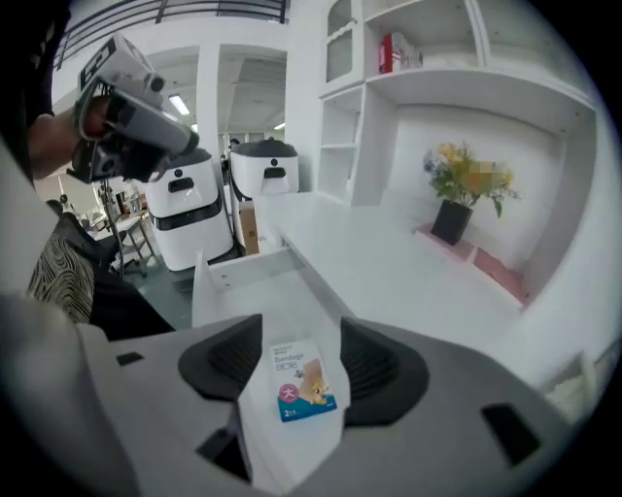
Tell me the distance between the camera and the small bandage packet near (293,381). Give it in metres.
0.211 meters
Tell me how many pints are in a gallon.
There are 8 pints in a gallon.
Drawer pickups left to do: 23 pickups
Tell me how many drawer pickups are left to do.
There are 23 pickups left to do.
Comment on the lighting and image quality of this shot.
Bright, wide-angle fisheye distortion, slightly soft, dark corners
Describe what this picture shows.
A gripper reaches over an open white drawer holding a small box, beside a white desk with shelves and a vase of flowers, with white robots in the background.
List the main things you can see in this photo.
Gripper jaws, bandage box, open drawer, white desk and shelves, flowers in a dark vase, white robots
